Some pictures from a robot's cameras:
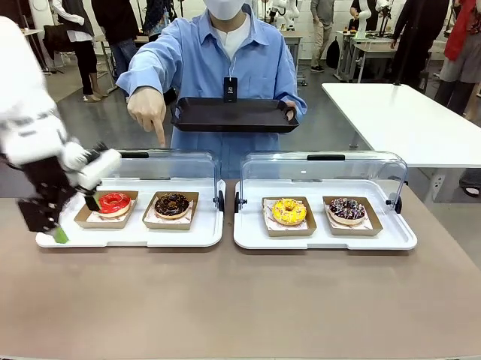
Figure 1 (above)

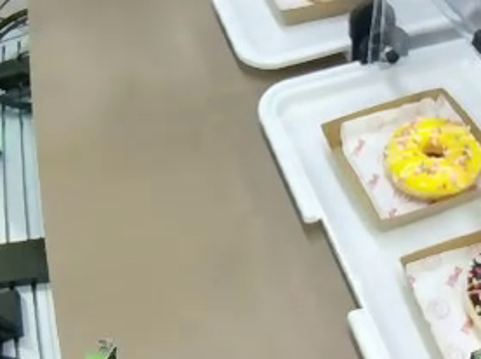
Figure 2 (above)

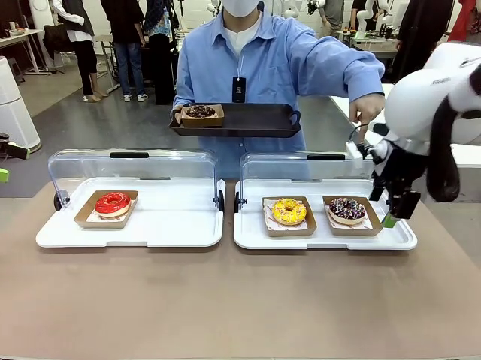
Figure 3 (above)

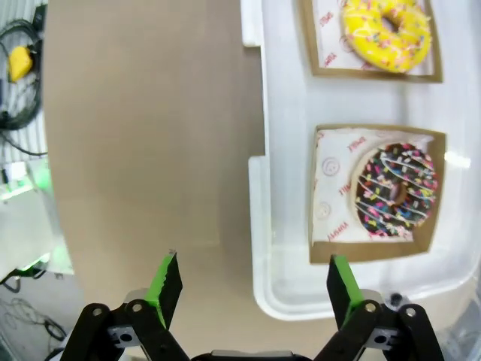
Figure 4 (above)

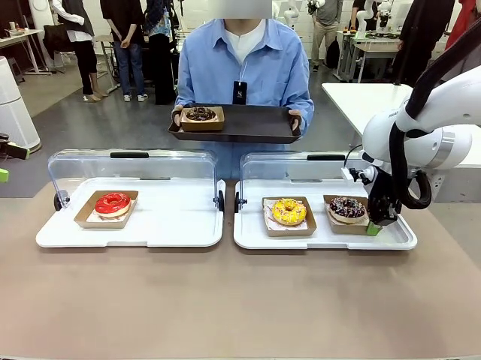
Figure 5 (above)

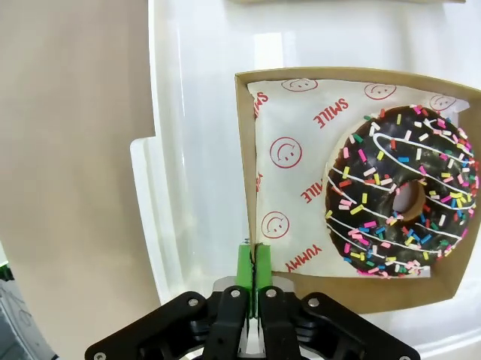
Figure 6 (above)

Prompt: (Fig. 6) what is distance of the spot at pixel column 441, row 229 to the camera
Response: 114 millimetres

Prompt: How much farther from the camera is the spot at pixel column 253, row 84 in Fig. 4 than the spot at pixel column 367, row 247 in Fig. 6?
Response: 125 millimetres

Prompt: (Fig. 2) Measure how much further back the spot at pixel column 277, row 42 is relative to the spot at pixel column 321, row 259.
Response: 180 millimetres

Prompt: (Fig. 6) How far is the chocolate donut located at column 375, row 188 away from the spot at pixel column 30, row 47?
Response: 277 millimetres

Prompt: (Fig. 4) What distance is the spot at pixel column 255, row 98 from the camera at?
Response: 249 millimetres

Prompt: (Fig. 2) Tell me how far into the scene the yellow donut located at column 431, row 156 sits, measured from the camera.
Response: 588 millimetres

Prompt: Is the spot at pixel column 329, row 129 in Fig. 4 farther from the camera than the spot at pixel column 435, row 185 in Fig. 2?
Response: nope

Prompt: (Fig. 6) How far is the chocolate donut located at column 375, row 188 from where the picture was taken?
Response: 112 millimetres

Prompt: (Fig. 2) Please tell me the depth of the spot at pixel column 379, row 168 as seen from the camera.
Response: 606 millimetres

